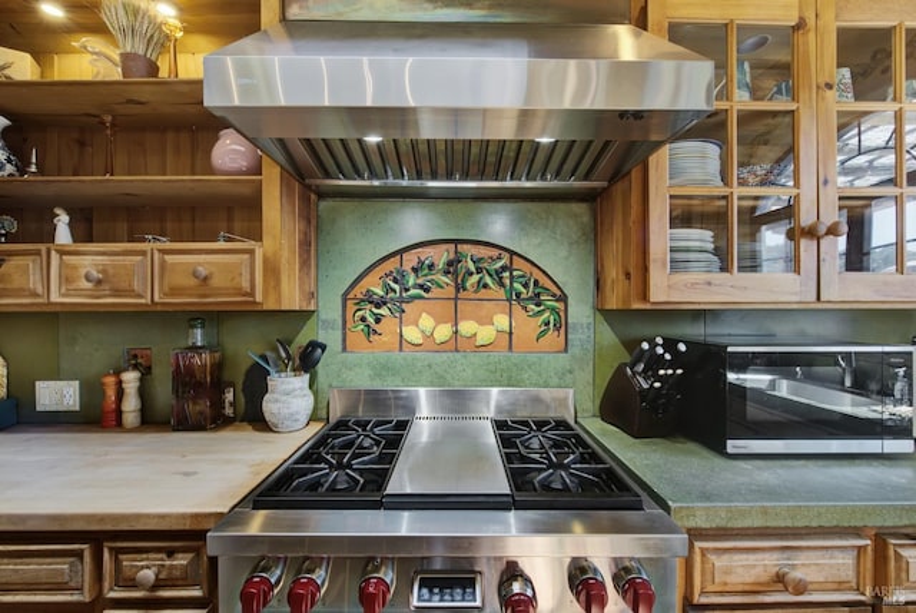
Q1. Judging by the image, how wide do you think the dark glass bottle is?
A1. I'd say 0.5 feet.

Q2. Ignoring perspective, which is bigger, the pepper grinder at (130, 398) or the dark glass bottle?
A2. my pick is the dark glass bottle

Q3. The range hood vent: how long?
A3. That's around 3.7 feet.

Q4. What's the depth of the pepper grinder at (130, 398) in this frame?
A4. Approximately 5.5 feet.

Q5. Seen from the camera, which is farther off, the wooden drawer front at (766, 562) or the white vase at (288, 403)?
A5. The white vase is the more distant one.

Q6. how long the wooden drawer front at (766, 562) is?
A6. around 1.3 feet

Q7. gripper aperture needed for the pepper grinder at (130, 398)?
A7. Something like 0.2 feet.

